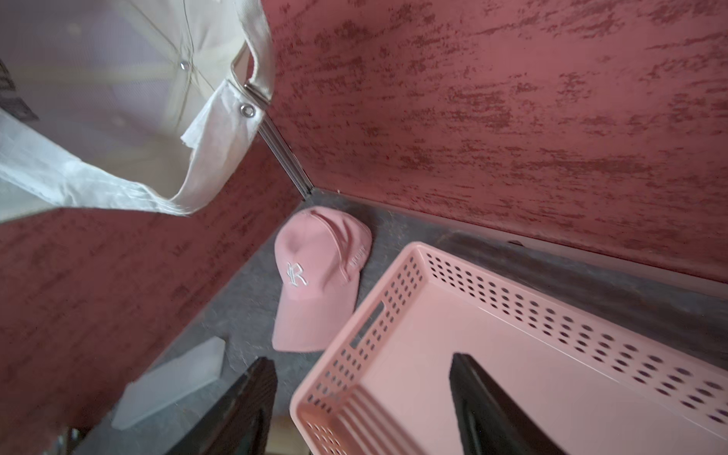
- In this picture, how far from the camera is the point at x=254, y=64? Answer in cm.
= 14.9
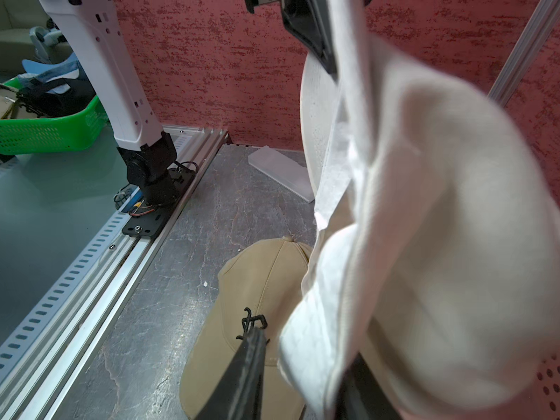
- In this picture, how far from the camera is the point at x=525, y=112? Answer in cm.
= 49.2
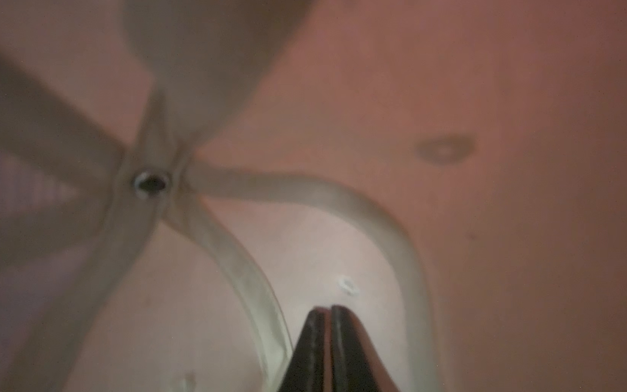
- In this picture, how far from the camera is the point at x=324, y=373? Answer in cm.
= 7.0
